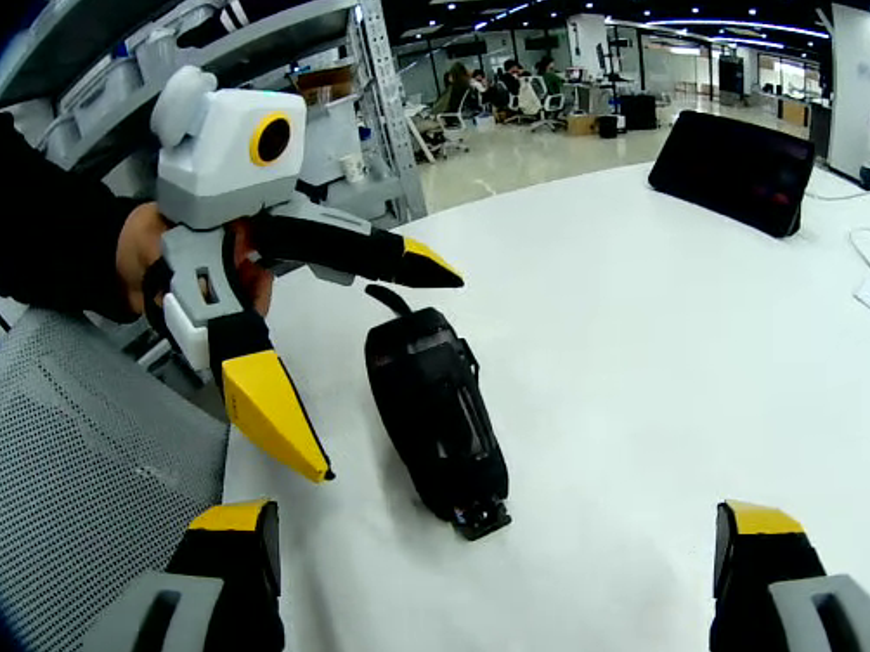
How wide should I open the fingers to get around the tape measure located at [439, 422]?
a: 0.019 metres
b: 0.012 metres
c: 0.044 metres
d: 0.029 metres
c

